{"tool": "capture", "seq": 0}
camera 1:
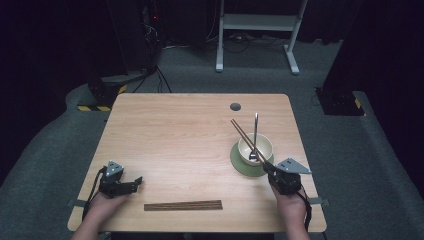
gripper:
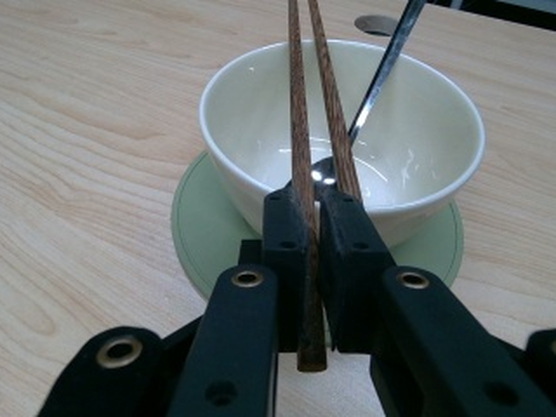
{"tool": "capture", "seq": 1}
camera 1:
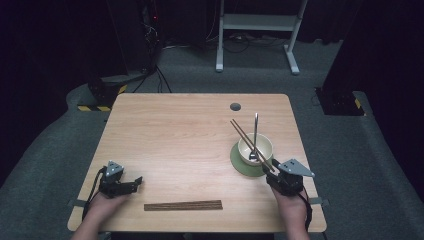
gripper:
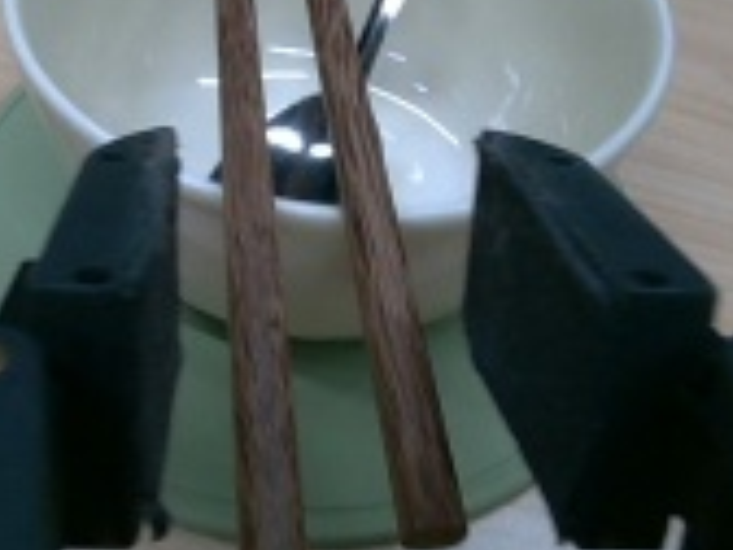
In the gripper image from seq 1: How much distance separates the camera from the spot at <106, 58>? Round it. 8 in.
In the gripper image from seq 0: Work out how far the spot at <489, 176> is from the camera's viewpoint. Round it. 9 in.
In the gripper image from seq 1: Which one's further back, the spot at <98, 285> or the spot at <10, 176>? The spot at <10, 176>.
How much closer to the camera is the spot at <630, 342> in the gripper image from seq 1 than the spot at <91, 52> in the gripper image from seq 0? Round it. 10 in.
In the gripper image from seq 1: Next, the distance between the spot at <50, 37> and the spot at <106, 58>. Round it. 1 in.
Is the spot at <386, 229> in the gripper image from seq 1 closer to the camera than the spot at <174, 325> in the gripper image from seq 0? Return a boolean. True
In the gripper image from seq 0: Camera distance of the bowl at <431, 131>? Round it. 7 in.
